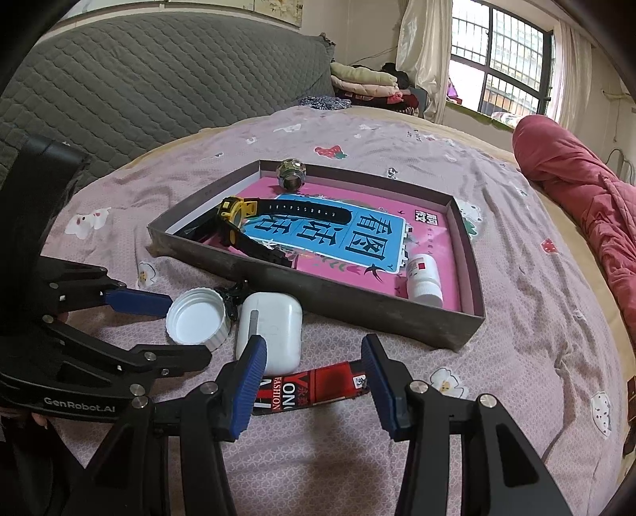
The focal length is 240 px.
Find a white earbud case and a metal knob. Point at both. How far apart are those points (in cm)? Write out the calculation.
White earbud case: pixel (268, 330), depth: about 15.6 cm
Metal knob: pixel (291, 175), depth: about 30.3 cm
Difference in the image plane: about 17.1 cm
Depth difference = 30.3 - 15.6 = 14.7 cm
Straight-line distance = sqrt(difference in the image plane^2 + depth difference^2) = sqrt(17.1^2 + 14.7^2) = 22.5 cm
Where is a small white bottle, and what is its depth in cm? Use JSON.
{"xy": [424, 276], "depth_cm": 16.5}
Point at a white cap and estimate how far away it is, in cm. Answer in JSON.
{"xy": [198, 316], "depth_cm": 17.2}
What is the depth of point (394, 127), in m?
0.728
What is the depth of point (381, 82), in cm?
132.2
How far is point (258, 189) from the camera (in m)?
0.330
